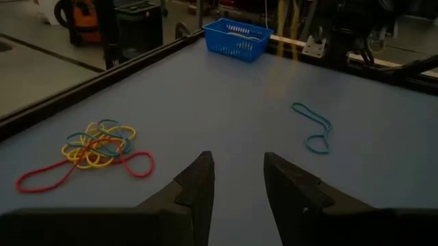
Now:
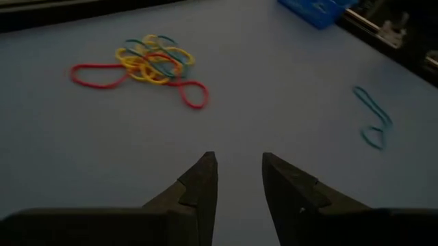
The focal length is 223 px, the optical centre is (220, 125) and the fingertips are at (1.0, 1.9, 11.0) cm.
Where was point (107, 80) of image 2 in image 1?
[54, 179]
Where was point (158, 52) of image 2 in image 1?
[100, 138]
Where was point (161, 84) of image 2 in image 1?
[107, 165]
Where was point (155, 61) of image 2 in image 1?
[98, 146]
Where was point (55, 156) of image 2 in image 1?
out of view
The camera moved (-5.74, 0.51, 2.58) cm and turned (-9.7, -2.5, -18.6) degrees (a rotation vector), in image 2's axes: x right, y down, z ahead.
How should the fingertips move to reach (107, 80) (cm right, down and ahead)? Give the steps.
In image 1: (54, 179)
Lens distortion: small
With the camera's turn undone = (54, 179) rotated by (9.7, 2.5, 18.6) degrees = (67, 88)
Disparity in x = 67 - 107 = -40 px
Pixels from centre = 67 - 220 = -153 px
Depth = (focal length * move right - pixels from centre * move ahead) / disparity = (223 * (-5.74) - (-153) * 2.58) / (-40) = (-1280.02 - (-394.74)) / (-40) = -885.28 / (-40) = 22.1 cm
Right of the camera ~ -11.4 cm
Down from the camera ~ -4.5 cm
Offset = (right, down, depth) - fingertips = (-11.4, -4.5, 22.1) - (1.0, 1.9, 11.0) = (-12.4, -6.4, 11.1) cm
If I closed now, would that point be between the fingertips? no
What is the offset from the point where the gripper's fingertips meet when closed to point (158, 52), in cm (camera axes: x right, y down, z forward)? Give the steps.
In image 1: (100, 138)
Lens distortion: small
With the camera's turn undone = (100, 138) rotated by (9.7, 2.5, 18.6) degrees = (118, 63)
Disparity in x = 118 - 158 = -40 px
Pixels from centre = 118 - 220 = -102 px
Depth = (focal length * move right - pixels from centre * move ahead) / disparity = (223 * (-5.74) - (-102) * 2.58) / (-40) = (-1280.02 - (-263.16)) / (-40) = -1016.86 / (-40) = 25.4 cm
Right of the camera = (x - centre x) * depth / focal length = (158 - 220) * 25.4 / 223 = -7.1 cm
Down from the camera = (y - centre y) * depth / focal length = (52 - 125) * 25.4 / 223 = -8.3 cm
Offset = (right, down, depth) - fingertips = (-7.1, -8.3, 25.4) - (1.0, 1.9, 11.0) = (-8.1, -10.2, 14.4) cm
If I closed now, would that point be between the fingertips? no
